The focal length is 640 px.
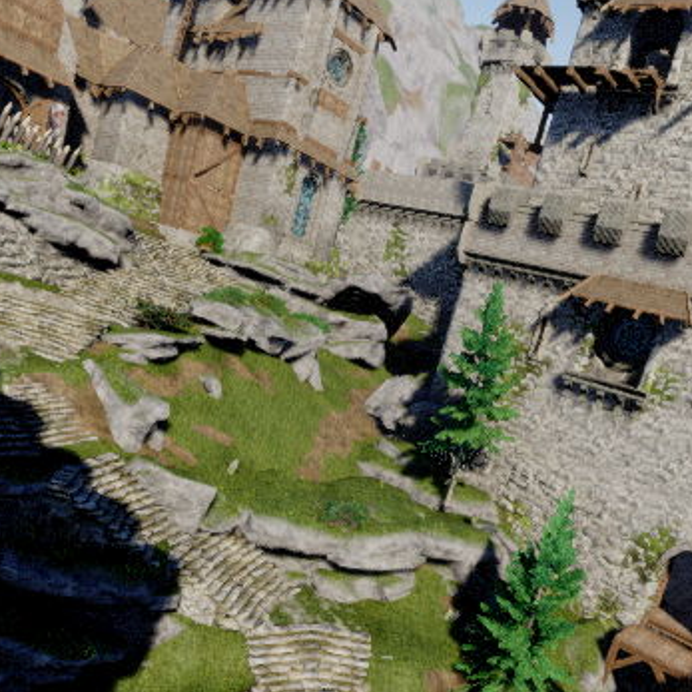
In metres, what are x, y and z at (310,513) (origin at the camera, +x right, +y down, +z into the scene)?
(-1.40, 6.80, 25.50)

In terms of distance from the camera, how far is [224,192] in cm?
4287

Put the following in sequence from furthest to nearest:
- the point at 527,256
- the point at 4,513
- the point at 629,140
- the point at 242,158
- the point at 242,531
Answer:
1. the point at 242,158
2. the point at 629,140
3. the point at 527,256
4. the point at 242,531
5. the point at 4,513

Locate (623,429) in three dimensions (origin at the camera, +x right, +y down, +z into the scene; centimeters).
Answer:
(1266, 376, 2743)

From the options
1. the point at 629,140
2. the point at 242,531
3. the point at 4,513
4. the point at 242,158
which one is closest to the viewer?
the point at 4,513

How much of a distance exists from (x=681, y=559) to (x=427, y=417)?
21.1m

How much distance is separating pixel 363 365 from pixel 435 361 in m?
7.89

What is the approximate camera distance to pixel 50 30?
38115 millimetres

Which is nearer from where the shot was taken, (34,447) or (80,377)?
(34,447)

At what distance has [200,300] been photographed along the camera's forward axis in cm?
3176

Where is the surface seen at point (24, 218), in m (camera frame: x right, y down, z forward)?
(-13.16, -5.00, 30.63)

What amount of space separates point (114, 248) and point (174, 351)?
7.22m

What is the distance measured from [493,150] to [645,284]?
54.6 m

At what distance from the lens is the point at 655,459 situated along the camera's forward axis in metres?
26.2

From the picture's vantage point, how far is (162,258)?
37.5m

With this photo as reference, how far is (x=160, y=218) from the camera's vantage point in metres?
43.0

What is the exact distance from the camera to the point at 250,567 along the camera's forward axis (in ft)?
77.4

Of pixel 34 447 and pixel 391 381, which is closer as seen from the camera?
pixel 34 447

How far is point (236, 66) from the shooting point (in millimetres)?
45094

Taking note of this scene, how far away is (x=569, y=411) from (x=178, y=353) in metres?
18.0

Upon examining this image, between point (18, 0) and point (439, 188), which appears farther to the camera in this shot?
point (439, 188)

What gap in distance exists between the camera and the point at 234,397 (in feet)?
99.3

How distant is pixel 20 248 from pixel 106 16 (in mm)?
38344
